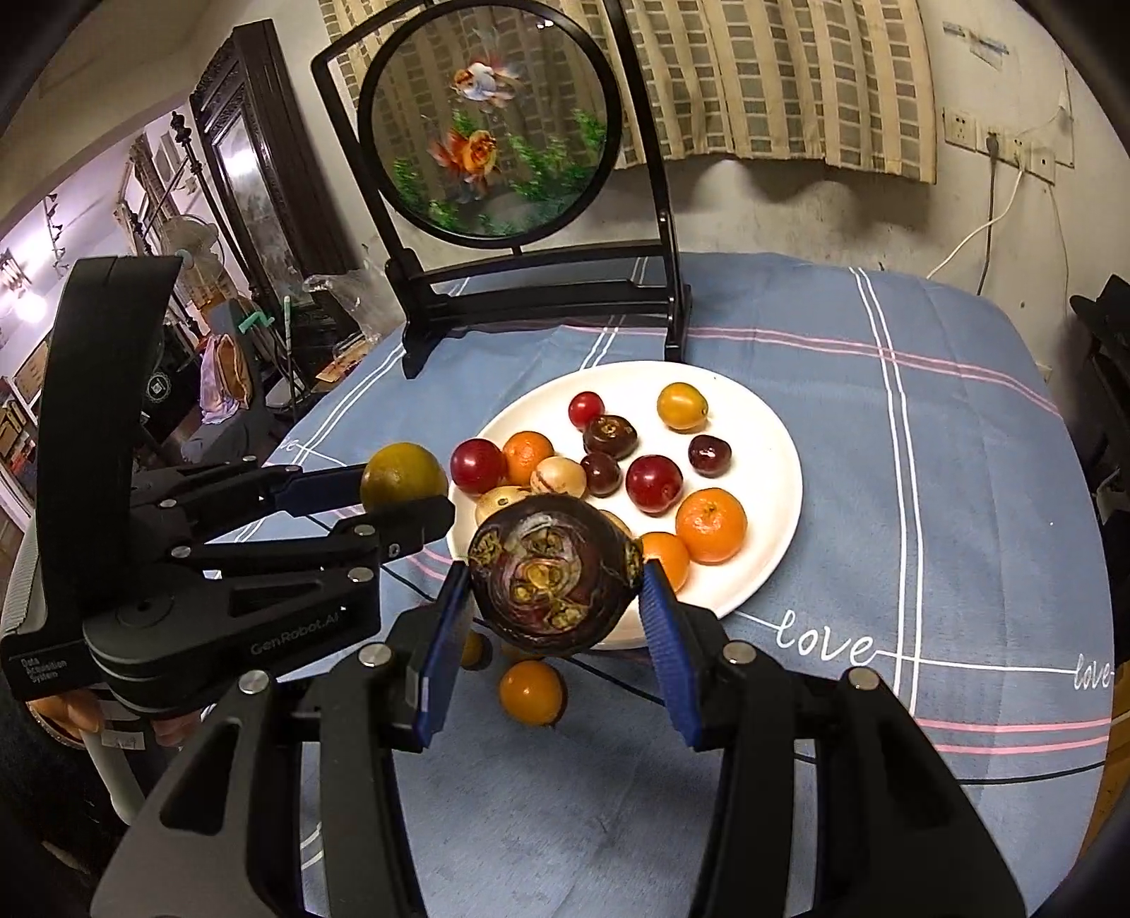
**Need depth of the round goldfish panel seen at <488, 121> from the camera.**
33 cm

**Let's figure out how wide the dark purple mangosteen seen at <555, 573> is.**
4 cm

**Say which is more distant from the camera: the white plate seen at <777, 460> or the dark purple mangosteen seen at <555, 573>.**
the white plate

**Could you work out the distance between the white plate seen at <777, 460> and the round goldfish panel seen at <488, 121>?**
41 cm

